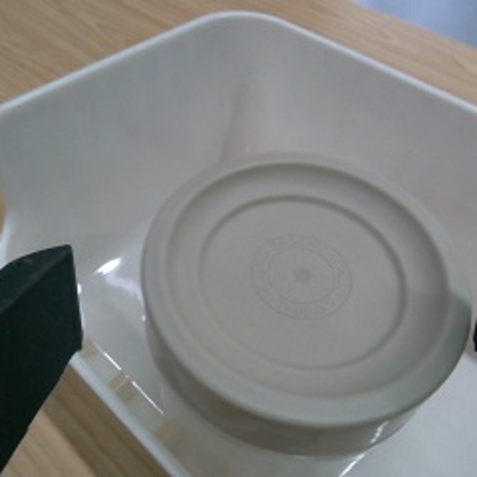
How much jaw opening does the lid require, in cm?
That'd be about 7.1 centimeters.
